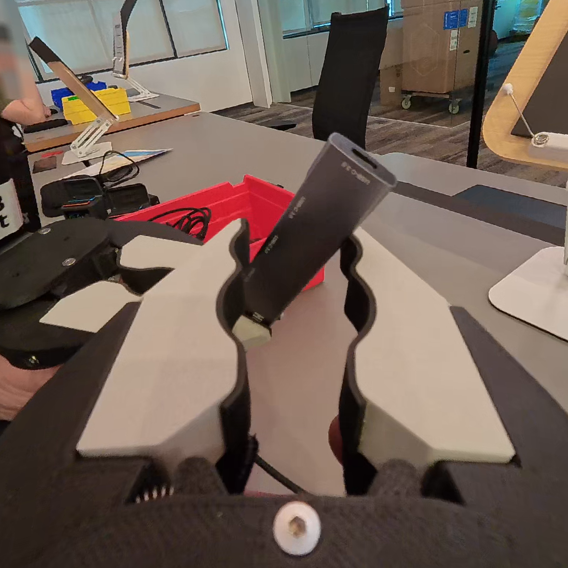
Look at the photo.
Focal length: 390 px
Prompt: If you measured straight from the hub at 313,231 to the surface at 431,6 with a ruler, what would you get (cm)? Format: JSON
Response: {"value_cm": 419.8}

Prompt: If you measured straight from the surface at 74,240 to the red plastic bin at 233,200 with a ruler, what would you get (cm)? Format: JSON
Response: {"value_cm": 41.4}

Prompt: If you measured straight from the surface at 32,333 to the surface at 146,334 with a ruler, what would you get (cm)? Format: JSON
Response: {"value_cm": 10.2}

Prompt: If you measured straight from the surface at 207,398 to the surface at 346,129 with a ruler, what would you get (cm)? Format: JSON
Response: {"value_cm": 137.3}

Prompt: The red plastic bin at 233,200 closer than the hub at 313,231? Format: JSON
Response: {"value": false}

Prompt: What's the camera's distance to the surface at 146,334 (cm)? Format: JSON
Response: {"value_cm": 8.6}

